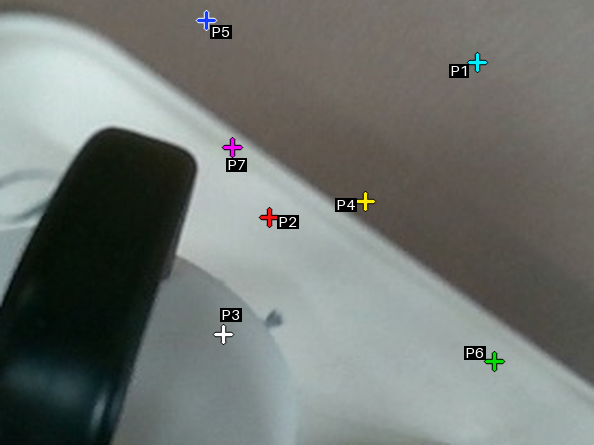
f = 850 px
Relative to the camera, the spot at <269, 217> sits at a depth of 23.0 centimetres.
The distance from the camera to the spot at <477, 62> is 23.0 centimetres.
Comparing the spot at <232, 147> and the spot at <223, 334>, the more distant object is the spot at <232, 147>.
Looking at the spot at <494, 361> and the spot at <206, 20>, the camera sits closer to the spot at <206, 20>.
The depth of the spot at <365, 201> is 23.8 centimetres.
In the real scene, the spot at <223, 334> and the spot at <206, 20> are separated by 10.0 centimetres, point to point.
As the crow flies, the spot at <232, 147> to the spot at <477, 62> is 7.0 centimetres.
